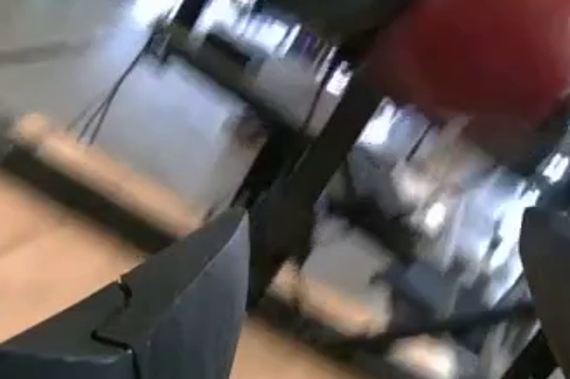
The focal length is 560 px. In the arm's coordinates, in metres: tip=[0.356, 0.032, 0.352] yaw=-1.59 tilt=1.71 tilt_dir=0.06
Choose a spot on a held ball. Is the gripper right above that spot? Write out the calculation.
Held ball: pixel (501, 2)
Spot straight below the gripper: (383, 227)
Gap right in the image ≈ -0.002 m
Gap up in the image ≈ 0.004 m
Image right, in the arm's axes = (cos(yaw), sin(yaw)) = (cos(-1.59), sin(-1.59)) = (-0.019, -1.000)
Image up, in the arm's axes = (-sin(yaw), cos(yaw)) = (1.000, -0.019)
Move = gap right × image right + gap up × image up = -0.002 × (-0.019, -1.000) + 0.004 × (1.000, -0.019) = (0.004, 0.002) m
Target = tip + move = (0.356, 0.032) + (0.004, 0.002) = (0.360, 0.034) m
Length of the move = √(0.004² + 0.002²) = 0.004 m
Lined up (within 0.02 m)? 0.004 < 0.02, so yes
